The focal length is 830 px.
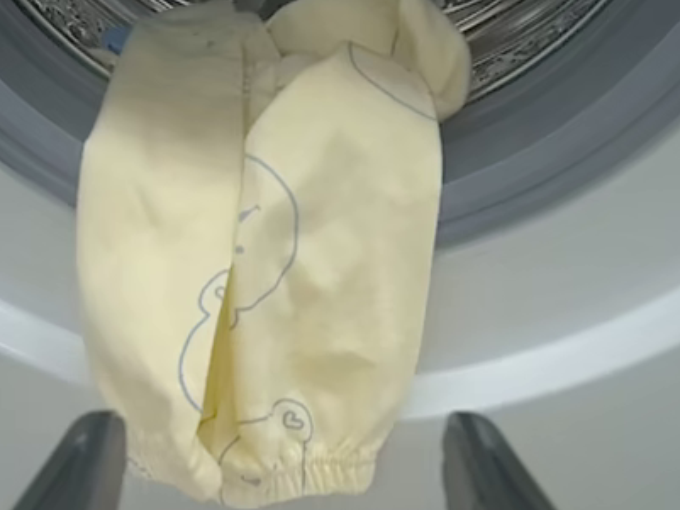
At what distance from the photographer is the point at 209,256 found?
0.308 meters

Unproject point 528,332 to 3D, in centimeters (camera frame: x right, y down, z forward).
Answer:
(8.1, 3.4, 36.4)

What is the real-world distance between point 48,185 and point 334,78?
0.379ft

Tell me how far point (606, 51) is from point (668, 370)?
13.4 centimetres

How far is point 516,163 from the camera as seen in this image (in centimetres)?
31.9

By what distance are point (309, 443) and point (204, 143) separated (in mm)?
134

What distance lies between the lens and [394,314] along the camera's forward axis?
0.337 m

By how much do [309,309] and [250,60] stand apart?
4.69 inches

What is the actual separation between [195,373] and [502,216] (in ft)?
0.434

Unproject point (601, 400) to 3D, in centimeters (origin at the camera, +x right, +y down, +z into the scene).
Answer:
(11.3, 6.4, 36.8)

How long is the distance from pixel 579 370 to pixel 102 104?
22.3 cm

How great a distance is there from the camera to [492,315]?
1.185 feet

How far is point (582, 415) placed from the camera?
37.4cm

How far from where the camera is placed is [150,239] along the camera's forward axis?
30.8 cm

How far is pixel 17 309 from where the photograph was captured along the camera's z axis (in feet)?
1.138

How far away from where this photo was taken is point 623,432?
383mm

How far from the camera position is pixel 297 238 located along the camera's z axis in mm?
321

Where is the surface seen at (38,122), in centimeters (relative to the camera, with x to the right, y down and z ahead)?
(-11.0, -4.8, 30.4)
